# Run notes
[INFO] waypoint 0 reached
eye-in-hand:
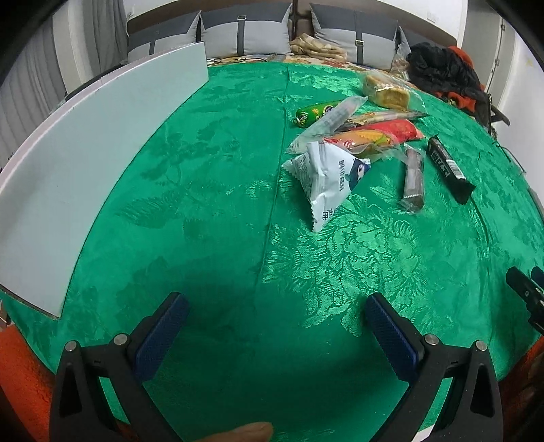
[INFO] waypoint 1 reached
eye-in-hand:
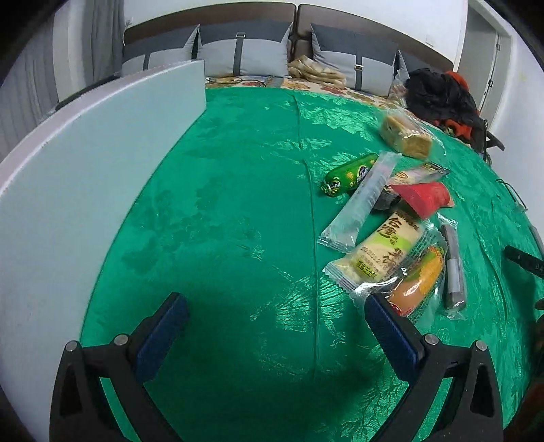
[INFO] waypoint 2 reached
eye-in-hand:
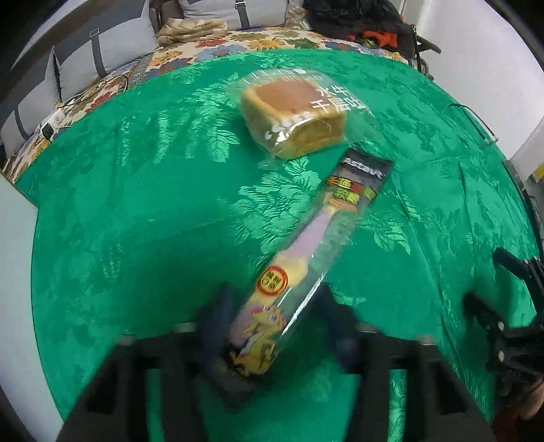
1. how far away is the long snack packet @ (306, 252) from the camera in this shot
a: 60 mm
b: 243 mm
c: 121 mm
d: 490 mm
c
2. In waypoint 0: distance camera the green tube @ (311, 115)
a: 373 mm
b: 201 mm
b
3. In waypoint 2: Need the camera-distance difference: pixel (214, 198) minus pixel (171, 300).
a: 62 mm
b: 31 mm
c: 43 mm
b
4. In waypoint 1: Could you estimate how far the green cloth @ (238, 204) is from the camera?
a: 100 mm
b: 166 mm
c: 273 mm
b
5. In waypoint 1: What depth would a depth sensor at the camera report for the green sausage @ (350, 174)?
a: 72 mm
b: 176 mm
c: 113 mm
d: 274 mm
b
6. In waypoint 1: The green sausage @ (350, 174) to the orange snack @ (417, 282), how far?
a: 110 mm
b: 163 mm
a
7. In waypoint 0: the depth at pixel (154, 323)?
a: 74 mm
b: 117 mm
a
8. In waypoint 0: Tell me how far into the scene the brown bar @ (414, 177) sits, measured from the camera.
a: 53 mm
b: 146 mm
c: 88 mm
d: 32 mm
b
